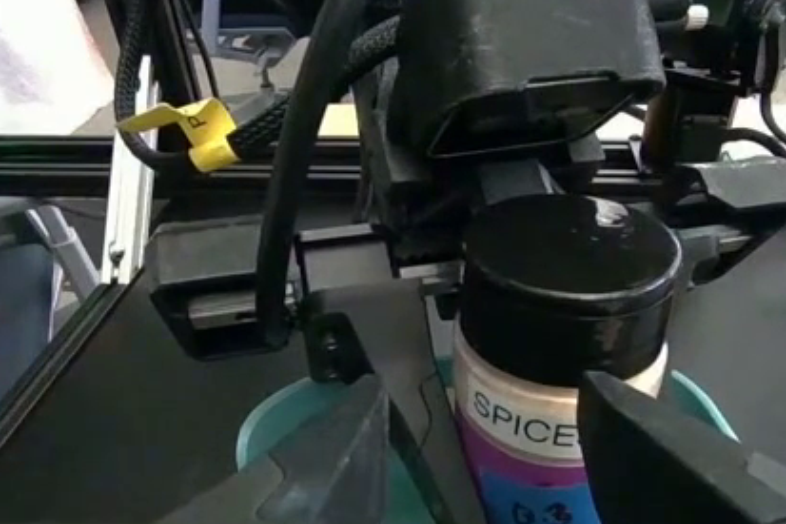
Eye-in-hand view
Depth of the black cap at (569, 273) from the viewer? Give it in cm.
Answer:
Roughly 12.2 centimetres from the viewpoint.
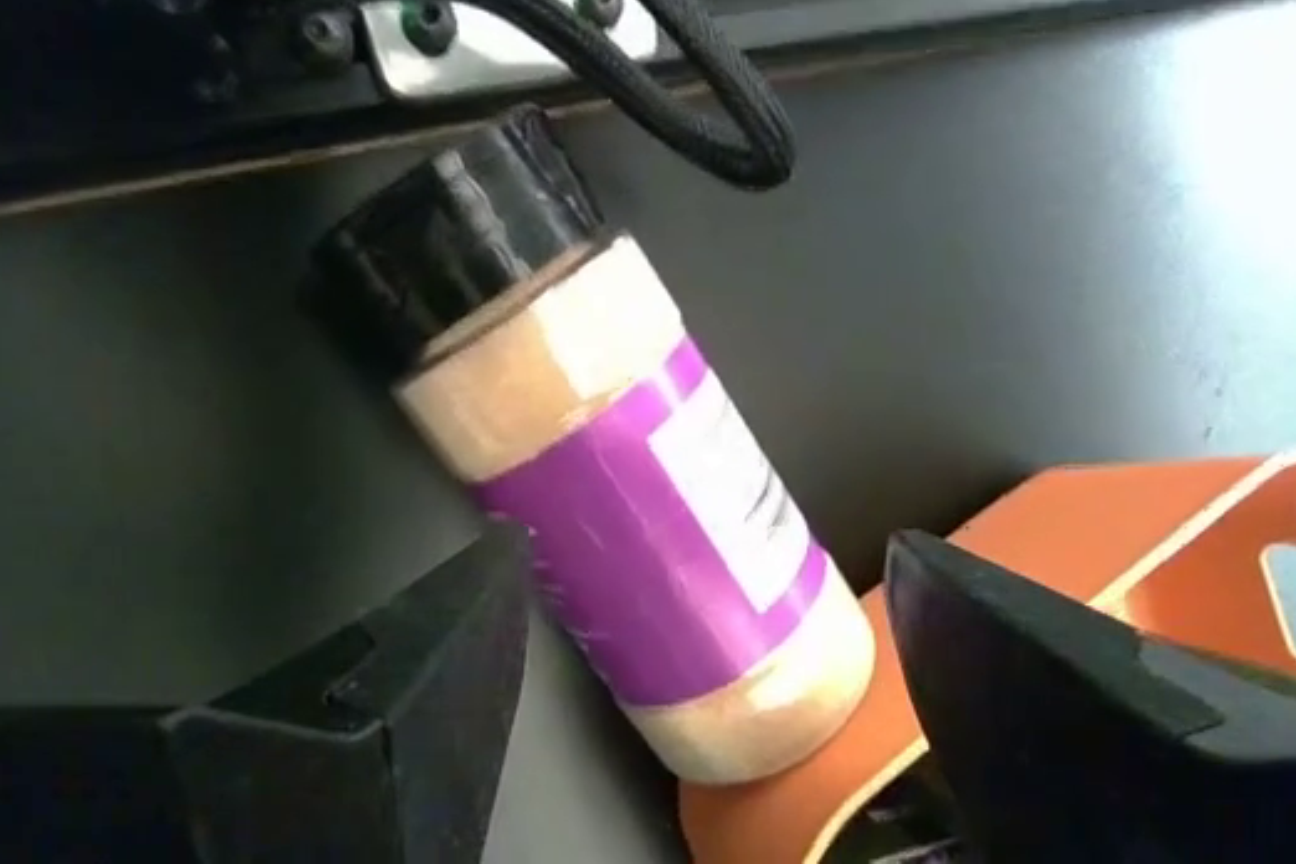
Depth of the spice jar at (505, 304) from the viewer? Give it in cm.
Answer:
Roughly 12.2 centimetres from the viewpoint.
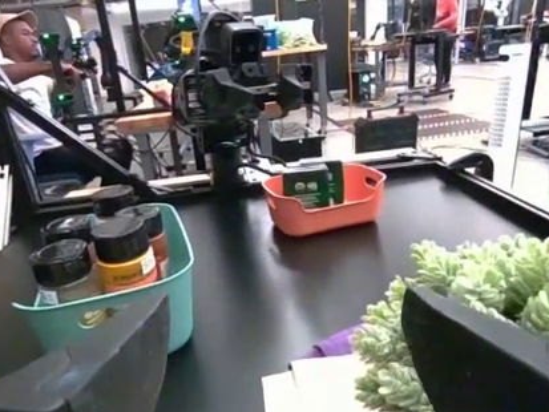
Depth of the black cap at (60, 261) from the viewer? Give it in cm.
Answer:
Roughly 33.7 centimetres from the viewpoint.
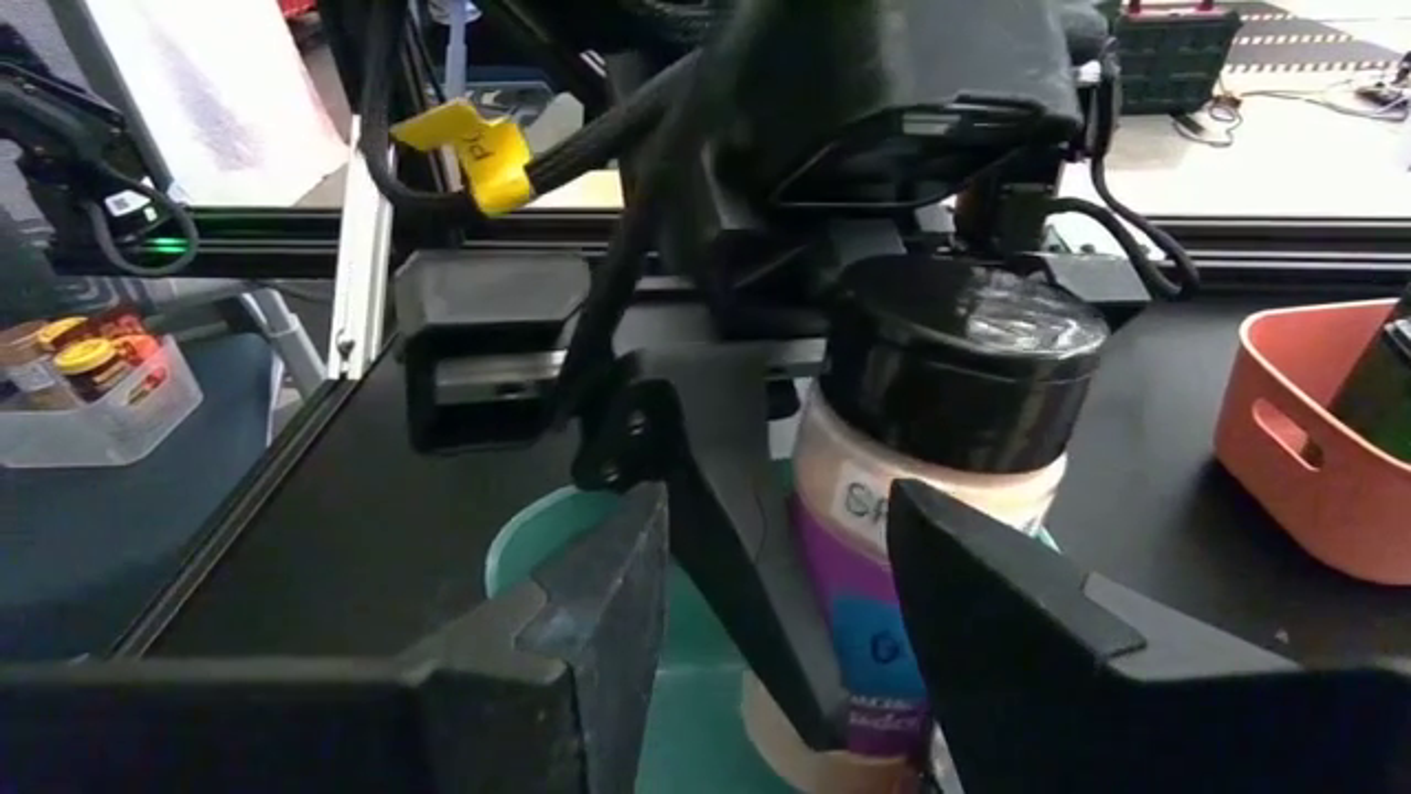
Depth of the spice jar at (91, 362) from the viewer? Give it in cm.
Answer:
Roughly 73.7 centimetres from the viewpoint.
